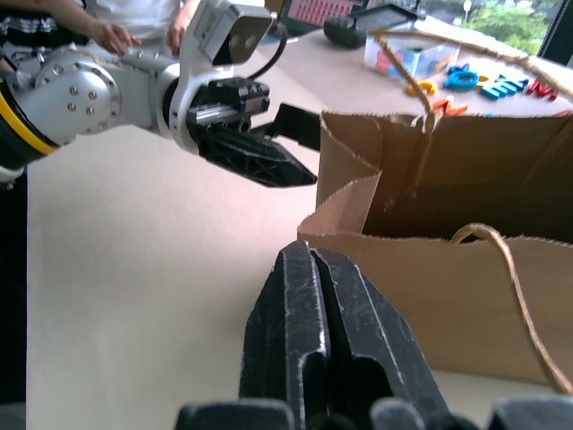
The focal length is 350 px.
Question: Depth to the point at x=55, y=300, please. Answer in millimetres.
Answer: It's roughly 271 mm from the lens.

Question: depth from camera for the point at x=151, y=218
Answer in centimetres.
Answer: Depth: 33.7 cm.

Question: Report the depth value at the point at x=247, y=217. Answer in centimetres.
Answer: Depth: 33.2 cm.

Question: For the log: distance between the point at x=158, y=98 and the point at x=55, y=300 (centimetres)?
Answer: The distance is about 17.3 cm.

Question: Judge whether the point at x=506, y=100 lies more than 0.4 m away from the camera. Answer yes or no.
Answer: Yes

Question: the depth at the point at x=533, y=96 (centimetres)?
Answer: Estimated at 58.1 cm.

